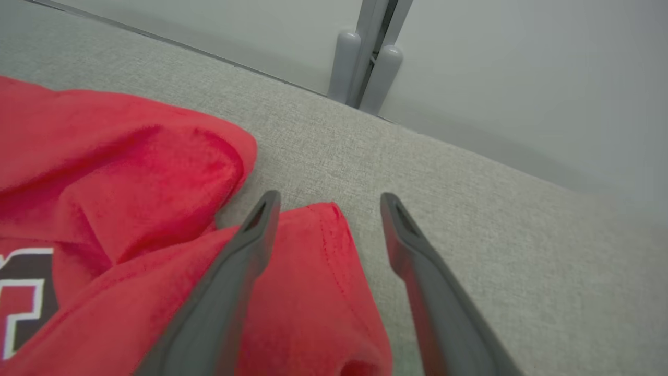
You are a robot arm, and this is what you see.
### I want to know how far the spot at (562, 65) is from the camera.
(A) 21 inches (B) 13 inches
(B) 13 inches

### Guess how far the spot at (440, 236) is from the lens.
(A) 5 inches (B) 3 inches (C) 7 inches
(C) 7 inches

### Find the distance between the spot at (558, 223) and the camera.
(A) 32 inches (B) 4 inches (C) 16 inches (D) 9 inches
(D) 9 inches

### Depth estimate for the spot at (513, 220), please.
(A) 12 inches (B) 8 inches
(B) 8 inches

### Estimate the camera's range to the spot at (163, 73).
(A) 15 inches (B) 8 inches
(B) 8 inches

